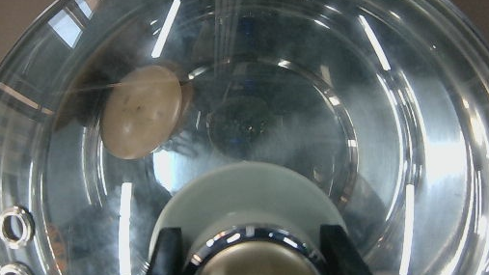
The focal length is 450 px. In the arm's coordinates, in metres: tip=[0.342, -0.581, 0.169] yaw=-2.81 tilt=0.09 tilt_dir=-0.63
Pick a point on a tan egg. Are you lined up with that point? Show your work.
Tan egg: pixel (144, 103)
Spot straight below the gripper: (249, 248)
Gap right in the image ≈ -0.051 m
Gap up in the image ≈ 0.047 m
Image right, in the arm's axes = (cos(yaw), sin(yaw)) = (cos(-2.81), sin(-2.81)) = (-0.946, -0.326)
Image up, in the arm's axes = (-sin(yaw), cos(yaw)) = (0.326, -0.946)
Move = gap right × image right + gap up × image up = -0.051 × (-0.946, -0.326) + 0.047 × (0.326, -0.946) = (0.064, -0.028) m
New position = tip + move = (0.342, -0.581) + (0.064, -0.028) = (0.406, -0.609) m
Distance to move = √(0.064² + (-0.028)²) = 0.070 m
Lined up (within 0.02 m)? 0.070 ≥ 0.02, so no
